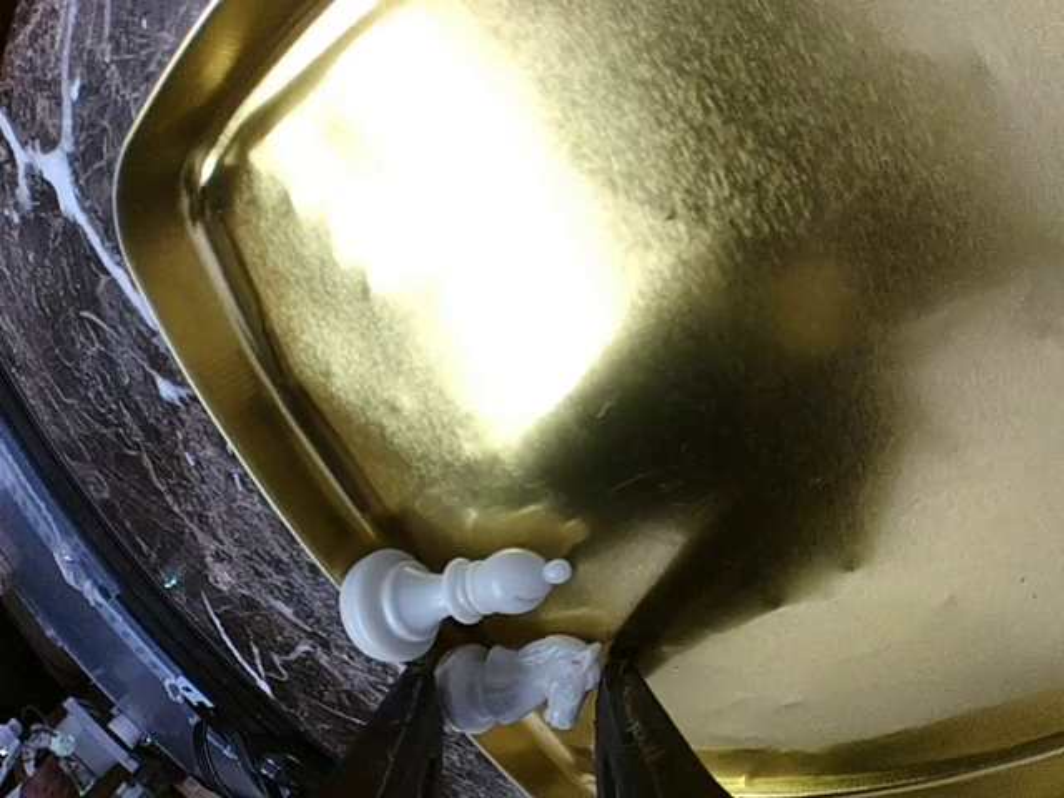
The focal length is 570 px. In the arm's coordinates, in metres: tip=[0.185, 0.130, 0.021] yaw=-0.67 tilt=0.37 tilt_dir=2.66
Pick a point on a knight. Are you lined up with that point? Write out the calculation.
Knight: at (507, 687)
Going straight down, the gripper lands at: (519, 689)
Offset right in the picture ≈ 0.000 m
Offset up in the picture ≈ 0.005 m
Picture right, in the arm's axes = (cos(yaw), sin(yaw)) = (cos(-0.67), sin(-0.67)) = (0.784, -0.621)
Picture up, in the arm's axes = (-sin(yaw), cos(yaw)) = (0.621, 0.784)
Move = offset right × picture right + offset up × picture up = 0.000 × (0.784, -0.621) + 0.005 × (0.621, 0.784) = (0.003, 0.004) m
New position = tip + move = (0.185, 0.130) + (0.003, 0.004) = (0.188, 0.134) m
Distance to move = √(0.003² + 0.004²) = 0.005 m
Lined up (within 0.02 m)? 0.005 < 0.02, so yes
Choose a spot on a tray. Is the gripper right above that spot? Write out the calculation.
Tray: at (798, 333)
Going straight down, the gripper lands at: (519, 689)
Offset right in the picture ≈ 0.030 m
Offset up in the picture ≈ 0.070 m
Picture right, in the arm's axes = (cos(yaw), sin(yaw)) = (cos(-0.67), sin(-0.67)) = (0.784, -0.621)
Picture up, in the arm's axes = (-sin(yaw), cos(yaw)) = (0.621, 0.784)
Move = offset right × picture right + offset up × picture up = 0.030 × (0.784, -0.621) + 0.070 × (0.621, 0.784) = (0.067, 0.036) m
New position = tip + move = (0.185, 0.130) + (0.067, 0.036) = (0.252, 0.166) m
Distance to move = √(0.067² + 0.036²) = 0.076 m
Lined up (within 0.02 m)? 0.076 ≥ 0.02, so no
